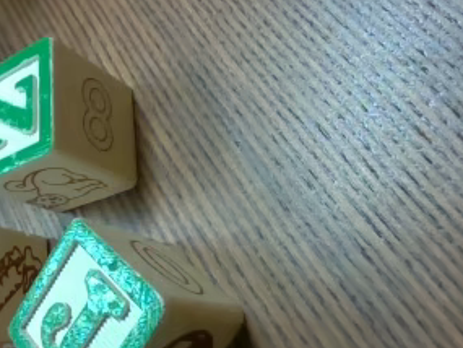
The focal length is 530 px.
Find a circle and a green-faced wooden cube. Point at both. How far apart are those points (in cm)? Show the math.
Circle: at (156, 259), depth ≈ 10.5 cm
Green-faced wooden cube: at (52, 152), depth ≈ 11.3 cm
Difference in the image plane ≈ 3.2 cm
Depth difference = 11.3 - 10.5 = 0.8 cm
Straight-line distance = √(difference in the image plane² + depth difference²) = √(3.2² + 0.8²) = 3.3 cm
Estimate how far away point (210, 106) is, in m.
0.128
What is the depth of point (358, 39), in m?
0.109
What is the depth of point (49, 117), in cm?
11.5
